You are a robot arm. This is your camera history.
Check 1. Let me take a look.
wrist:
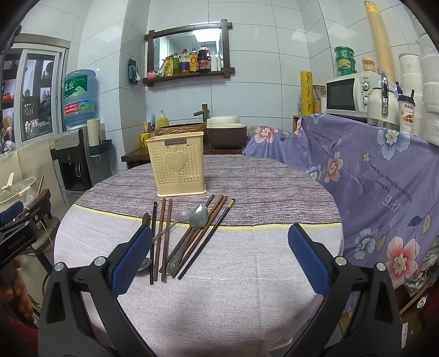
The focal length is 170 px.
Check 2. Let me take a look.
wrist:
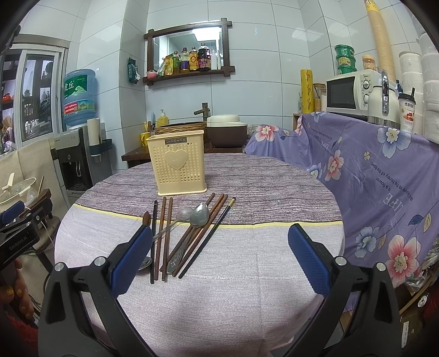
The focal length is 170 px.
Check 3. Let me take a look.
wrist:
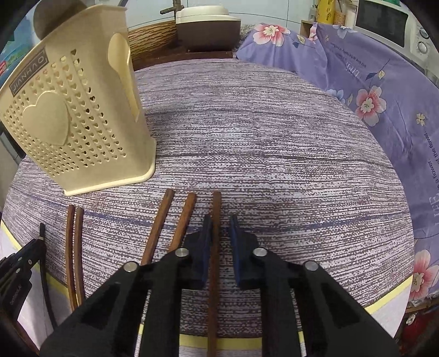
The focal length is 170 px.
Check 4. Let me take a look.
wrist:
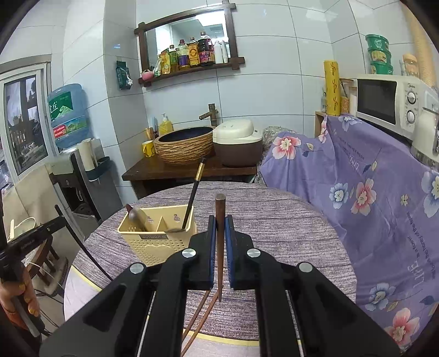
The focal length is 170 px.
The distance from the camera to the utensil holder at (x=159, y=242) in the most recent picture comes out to 265mm.
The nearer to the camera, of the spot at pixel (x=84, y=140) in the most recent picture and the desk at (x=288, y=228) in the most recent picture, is the desk at (x=288, y=228) in the most recent picture.
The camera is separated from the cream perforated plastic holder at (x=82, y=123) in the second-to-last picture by 88mm.
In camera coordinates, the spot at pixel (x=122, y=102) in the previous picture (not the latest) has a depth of 96mm.
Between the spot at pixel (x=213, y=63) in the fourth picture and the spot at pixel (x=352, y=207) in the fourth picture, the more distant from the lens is the spot at pixel (x=213, y=63) in the fourth picture.
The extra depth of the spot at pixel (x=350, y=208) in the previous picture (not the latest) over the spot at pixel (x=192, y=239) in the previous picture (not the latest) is 32mm.
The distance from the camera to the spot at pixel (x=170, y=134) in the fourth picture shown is 1085mm.
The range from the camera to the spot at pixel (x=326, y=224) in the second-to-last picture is 121mm.
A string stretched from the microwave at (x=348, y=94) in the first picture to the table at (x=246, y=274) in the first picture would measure 1003mm.
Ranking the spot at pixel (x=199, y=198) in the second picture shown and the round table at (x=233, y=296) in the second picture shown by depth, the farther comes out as the spot at pixel (x=199, y=198) in the second picture shown.
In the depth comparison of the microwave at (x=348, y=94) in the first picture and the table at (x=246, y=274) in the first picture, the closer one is the table.
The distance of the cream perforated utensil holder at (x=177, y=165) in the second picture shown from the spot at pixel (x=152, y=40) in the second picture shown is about 1461mm.
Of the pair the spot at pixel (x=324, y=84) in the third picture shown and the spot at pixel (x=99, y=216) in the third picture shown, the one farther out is the spot at pixel (x=324, y=84) in the third picture shown.
